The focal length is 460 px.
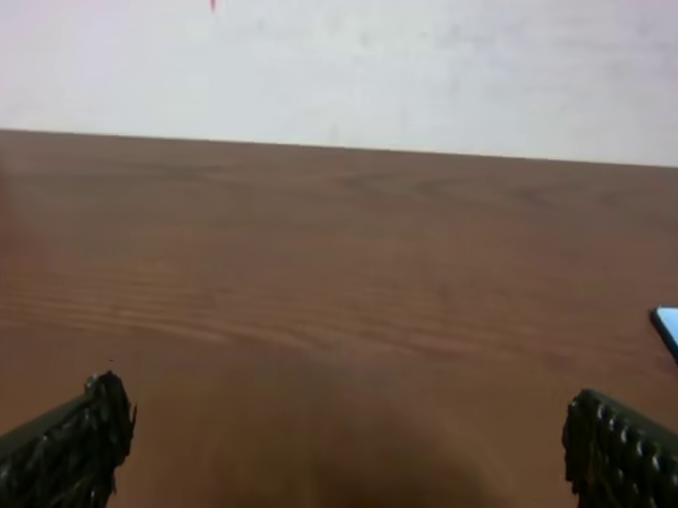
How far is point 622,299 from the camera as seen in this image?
373 millimetres

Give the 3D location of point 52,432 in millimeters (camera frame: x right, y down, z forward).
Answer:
(-47, 29, 76)

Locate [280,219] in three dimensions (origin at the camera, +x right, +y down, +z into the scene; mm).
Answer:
(-59, -35, 465)

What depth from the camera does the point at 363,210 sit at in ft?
1.577

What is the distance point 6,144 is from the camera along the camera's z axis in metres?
0.606

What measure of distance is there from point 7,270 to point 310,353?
277mm

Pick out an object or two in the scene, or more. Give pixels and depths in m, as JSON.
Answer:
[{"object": "pale wall", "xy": [359, 71], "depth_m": 0.552}]

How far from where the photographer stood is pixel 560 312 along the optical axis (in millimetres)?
359

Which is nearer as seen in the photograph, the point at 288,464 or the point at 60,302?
the point at 288,464

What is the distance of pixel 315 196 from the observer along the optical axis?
50.5 centimetres

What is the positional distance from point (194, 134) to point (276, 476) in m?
0.492

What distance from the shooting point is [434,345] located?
330 millimetres

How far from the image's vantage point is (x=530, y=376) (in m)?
0.309

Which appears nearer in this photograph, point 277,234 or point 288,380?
point 288,380

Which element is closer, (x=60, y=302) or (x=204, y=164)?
(x=60, y=302)

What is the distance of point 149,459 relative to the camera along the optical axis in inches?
10.17

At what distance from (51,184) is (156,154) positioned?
12.4 centimetres

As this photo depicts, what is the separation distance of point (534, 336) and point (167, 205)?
37.6 centimetres
